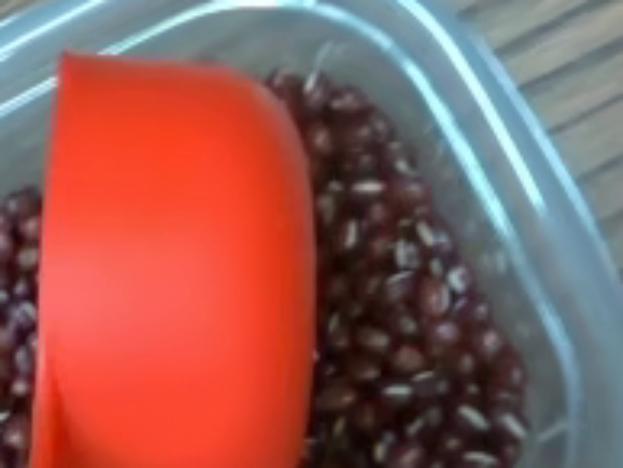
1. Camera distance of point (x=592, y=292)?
approx. 0.150 m
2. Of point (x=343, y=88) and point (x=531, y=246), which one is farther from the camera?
point (x=343, y=88)
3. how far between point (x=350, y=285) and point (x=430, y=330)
approx. 0.016 m
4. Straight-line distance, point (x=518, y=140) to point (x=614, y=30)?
approx. 0.085 m
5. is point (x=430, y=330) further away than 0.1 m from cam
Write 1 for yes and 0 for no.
1
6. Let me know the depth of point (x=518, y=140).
approx. 0.152 m
